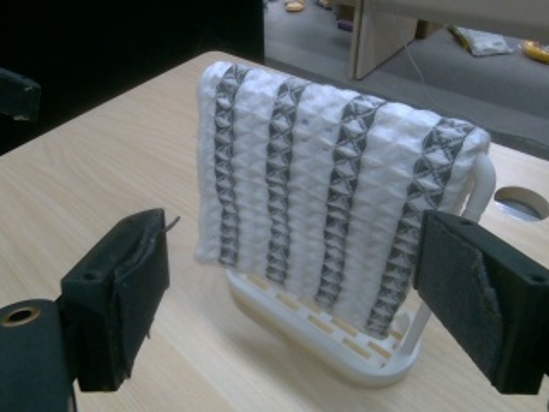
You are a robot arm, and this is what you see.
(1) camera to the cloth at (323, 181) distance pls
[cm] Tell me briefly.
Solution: Looks like 18.1 cm.
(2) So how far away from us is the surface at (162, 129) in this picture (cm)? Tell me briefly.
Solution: Its depth is about 50.4 cm.
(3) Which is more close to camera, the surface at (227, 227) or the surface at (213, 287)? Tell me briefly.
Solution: I'd say the surface at (227, 227).
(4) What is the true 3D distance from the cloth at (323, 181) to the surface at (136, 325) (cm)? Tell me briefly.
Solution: Approximately 12.4 cm.
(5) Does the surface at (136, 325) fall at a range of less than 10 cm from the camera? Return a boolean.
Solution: true
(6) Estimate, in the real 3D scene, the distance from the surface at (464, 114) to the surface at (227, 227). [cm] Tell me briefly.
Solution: I'd say 157.8 cm.
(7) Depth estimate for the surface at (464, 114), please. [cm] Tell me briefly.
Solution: Close to 154.8 cm.
